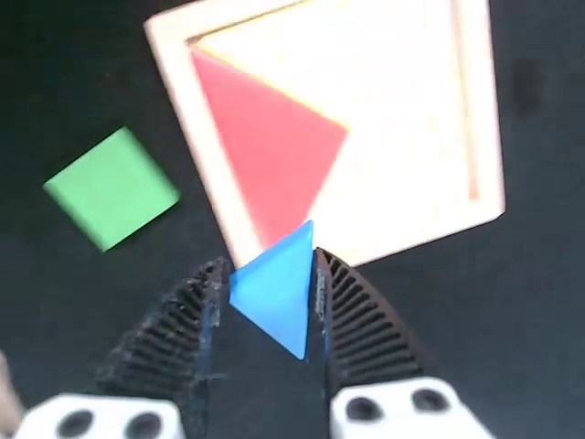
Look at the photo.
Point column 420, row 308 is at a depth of 0.221 metres.
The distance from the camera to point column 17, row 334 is 0.190 metres.
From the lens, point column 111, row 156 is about 0.158 metres away.
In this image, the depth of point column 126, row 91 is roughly 0.160 metres.
